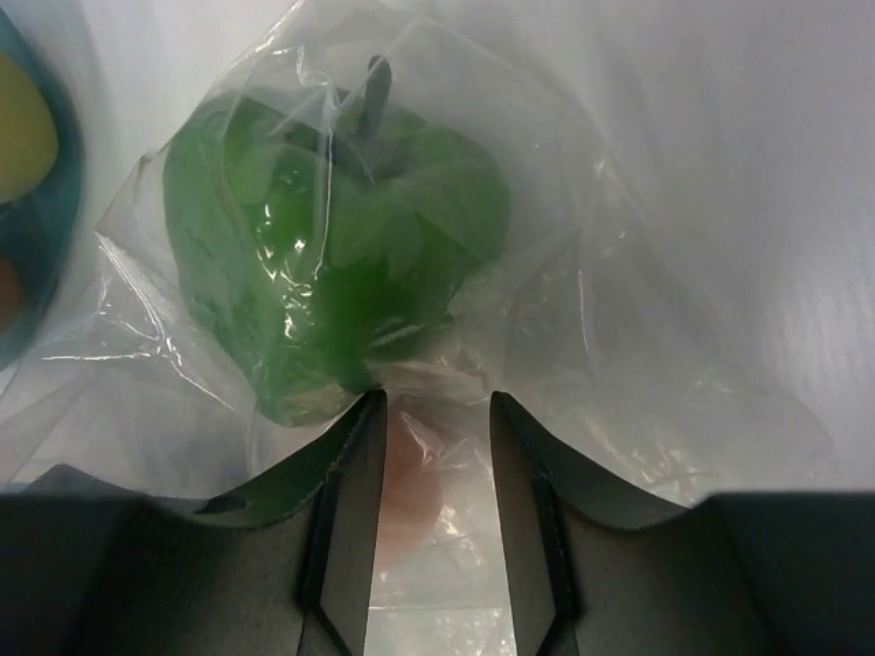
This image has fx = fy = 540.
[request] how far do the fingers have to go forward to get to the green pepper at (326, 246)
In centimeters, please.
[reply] Around 0.6cm to go.
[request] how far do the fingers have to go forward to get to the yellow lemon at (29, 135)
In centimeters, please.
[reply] Around 11.4cm to go.
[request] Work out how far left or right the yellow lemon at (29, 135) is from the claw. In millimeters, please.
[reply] Best guess: 161mm left.
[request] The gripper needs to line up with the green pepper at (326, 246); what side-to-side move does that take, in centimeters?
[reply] 2.3cm left.
